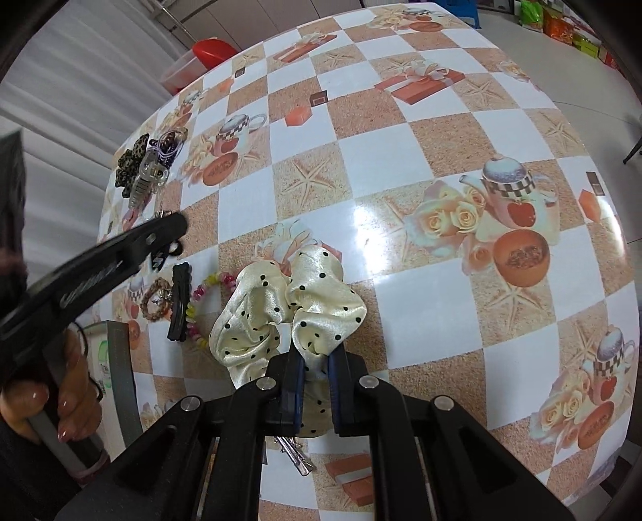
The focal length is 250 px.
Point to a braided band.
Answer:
(157,299)

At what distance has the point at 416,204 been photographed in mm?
164

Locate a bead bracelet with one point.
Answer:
(199,309)

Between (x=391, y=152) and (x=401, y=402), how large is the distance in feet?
0.604

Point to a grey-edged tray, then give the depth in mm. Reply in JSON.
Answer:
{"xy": [120, 361], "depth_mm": 243}

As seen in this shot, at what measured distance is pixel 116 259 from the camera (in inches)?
3.45

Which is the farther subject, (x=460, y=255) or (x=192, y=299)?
(x=192, y=299)

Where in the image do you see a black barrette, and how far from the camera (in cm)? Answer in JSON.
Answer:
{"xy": [179, 303], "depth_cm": 22.3}

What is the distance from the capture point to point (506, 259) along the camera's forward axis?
13.3 cm

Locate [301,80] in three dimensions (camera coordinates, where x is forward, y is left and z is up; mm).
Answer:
(237, 16, 239)

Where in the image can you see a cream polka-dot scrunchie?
(289, 313)

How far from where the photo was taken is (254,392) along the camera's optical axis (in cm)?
7.0

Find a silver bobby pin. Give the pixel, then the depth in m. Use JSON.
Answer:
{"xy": [295, 455], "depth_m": 0.153}

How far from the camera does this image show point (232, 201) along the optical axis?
0.751ft

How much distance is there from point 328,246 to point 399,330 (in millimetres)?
80

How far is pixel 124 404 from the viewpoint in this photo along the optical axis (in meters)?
0.222

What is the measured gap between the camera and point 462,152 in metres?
0.156

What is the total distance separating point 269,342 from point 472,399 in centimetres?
13.8

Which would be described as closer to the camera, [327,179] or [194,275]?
[327,179]

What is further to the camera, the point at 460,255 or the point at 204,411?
the point at 460,255

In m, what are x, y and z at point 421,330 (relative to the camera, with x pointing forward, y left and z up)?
(0.148, -0.071, -0.038)

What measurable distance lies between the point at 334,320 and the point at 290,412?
0.133 ft

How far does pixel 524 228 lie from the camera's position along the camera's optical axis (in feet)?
0.425
